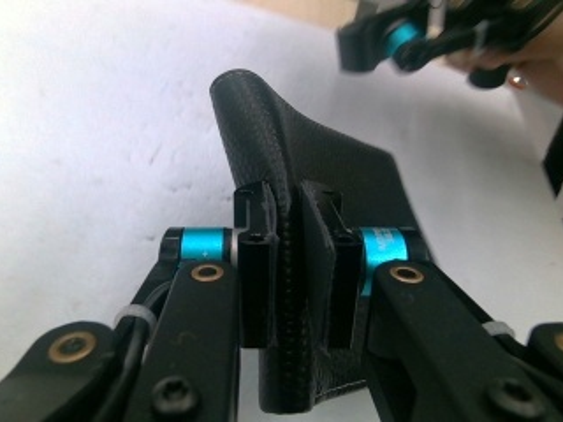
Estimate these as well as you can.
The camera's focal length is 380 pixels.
The nearer to the camera, of the spot at pixel (482, 299) and the wallet at (273, 139), is the wallet at (273, 139).
The camera is separated from the spot at pixel (219, 187) by 7in.
From the viewpoint of this photo, the spot at pixel (20, 69) is 8in away.
The distance from the camera to the spot at pixel (507, 16) comes out to 6in.
The 3D distance between the wallet at (273, 139) and the spot at pixel (507, 16) comes to 4in.
Comparing the spot at pixel (528, 169) with the spot at pixel (349, 55), the object at greater depth is the spot at pixel (528, 169).
